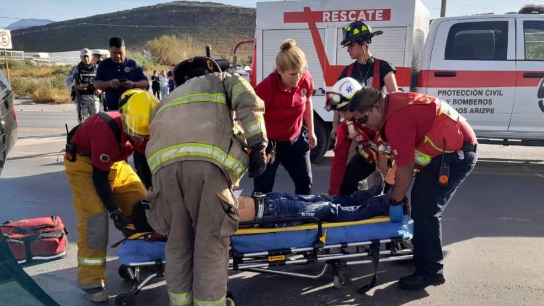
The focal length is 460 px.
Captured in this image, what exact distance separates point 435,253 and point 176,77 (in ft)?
7.36

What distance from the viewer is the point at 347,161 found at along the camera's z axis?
4520mm

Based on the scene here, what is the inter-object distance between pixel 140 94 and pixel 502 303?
9.33ft

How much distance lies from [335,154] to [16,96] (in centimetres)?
2468

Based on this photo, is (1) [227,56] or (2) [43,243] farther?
(1) [227,56]

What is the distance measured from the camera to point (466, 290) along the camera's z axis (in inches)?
133

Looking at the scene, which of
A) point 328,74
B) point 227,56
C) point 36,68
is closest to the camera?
point 328,74

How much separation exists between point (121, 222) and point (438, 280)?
2.32 metres

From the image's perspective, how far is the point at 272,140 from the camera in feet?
13.5

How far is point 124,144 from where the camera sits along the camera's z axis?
319 cm

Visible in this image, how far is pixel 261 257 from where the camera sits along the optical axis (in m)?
3.20

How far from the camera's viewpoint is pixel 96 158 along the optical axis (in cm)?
308

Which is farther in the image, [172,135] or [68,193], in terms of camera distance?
[68,193]

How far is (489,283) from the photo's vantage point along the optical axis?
11.4 feet

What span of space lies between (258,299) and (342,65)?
14.9ft

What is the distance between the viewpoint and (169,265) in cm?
290

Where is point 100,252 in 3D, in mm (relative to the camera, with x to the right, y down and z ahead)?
(-1223, 706, 3281)

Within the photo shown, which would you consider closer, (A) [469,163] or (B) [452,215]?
(A) [469,163]

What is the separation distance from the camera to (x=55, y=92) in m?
23.1

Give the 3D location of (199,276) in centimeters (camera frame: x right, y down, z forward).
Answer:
(-45, 77, 286)

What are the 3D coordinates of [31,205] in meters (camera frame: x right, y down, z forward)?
(-2.86, 0.62, 5.48)

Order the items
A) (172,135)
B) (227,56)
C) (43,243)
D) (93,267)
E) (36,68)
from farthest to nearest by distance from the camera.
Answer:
(227,56), (36,68), (43,243), (93,267), (172,135)

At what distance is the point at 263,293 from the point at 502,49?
5.10 meters
